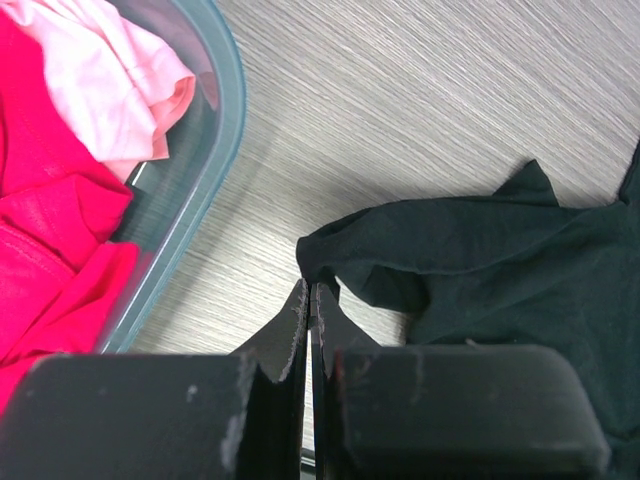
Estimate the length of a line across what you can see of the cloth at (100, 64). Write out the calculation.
Real span: about 7.2 cm
Edges: (54, 102), (143, 29)
Span in the image = sqrt((143 - 54)^2 + (102 - 29)^2) = 115 px
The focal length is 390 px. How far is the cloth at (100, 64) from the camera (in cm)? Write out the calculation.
Depth = focal length * real span / span in the image = 390 * 7.2 / 115 = 24.4 cm
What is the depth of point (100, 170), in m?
0.26
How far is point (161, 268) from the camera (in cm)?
21.3
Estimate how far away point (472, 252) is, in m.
0.35
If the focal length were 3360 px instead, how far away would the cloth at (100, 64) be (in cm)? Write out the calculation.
Depth = focal length * real span / span in the image = 3360 * 7.2 / 115 = 210.4 cm
